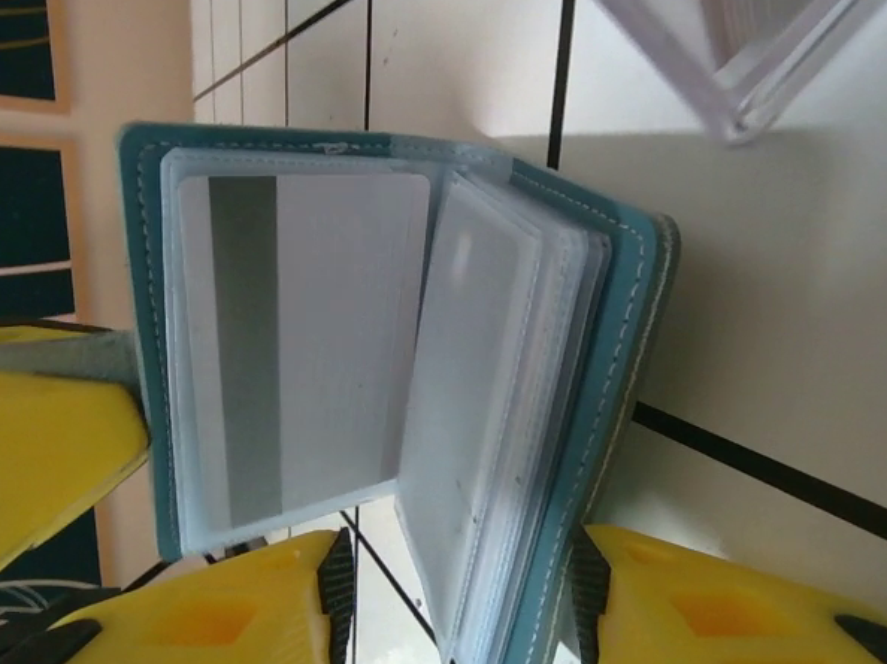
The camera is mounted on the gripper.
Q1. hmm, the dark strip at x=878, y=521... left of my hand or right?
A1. right

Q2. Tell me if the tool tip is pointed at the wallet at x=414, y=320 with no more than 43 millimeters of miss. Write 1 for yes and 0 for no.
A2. 1

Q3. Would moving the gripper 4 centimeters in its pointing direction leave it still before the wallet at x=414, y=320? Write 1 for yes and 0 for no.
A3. 1

